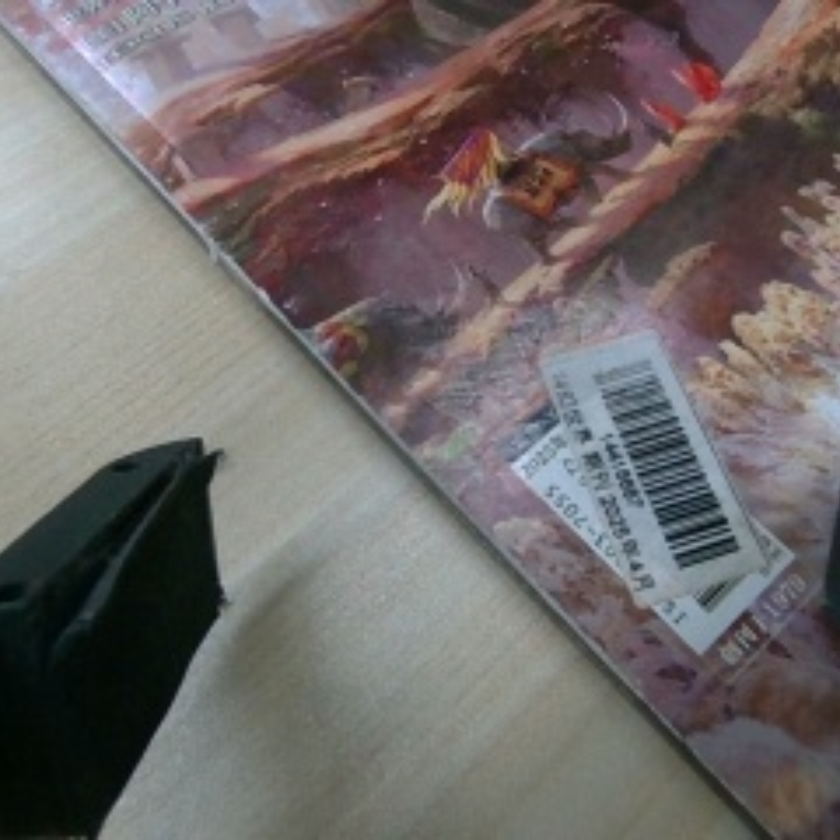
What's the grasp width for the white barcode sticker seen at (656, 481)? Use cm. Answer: ~1.9 cm
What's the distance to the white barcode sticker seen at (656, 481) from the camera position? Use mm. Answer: ~107 mm
